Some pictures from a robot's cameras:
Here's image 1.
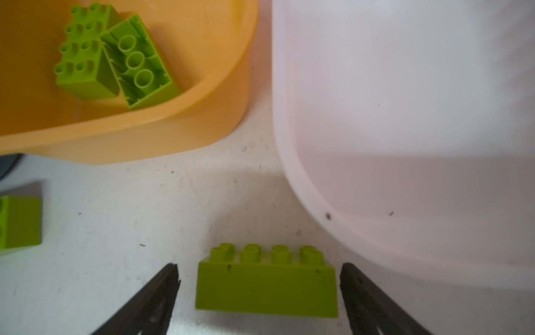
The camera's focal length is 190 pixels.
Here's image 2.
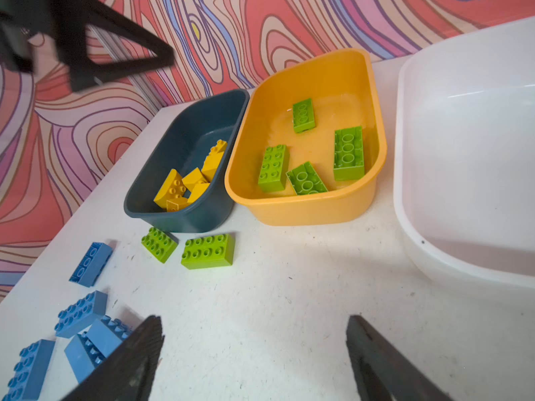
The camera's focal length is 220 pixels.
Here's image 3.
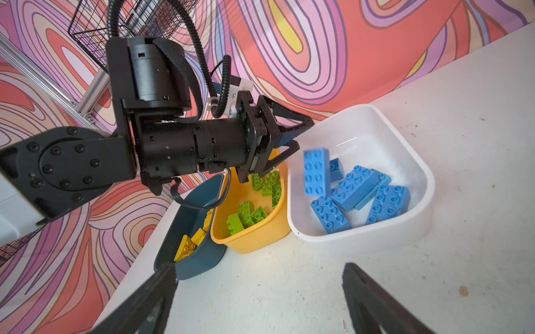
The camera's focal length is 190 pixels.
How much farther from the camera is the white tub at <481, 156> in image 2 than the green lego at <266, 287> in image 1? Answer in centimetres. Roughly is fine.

13

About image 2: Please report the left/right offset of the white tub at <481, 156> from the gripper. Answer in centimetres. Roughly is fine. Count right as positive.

23

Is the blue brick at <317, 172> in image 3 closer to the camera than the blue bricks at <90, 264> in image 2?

yes

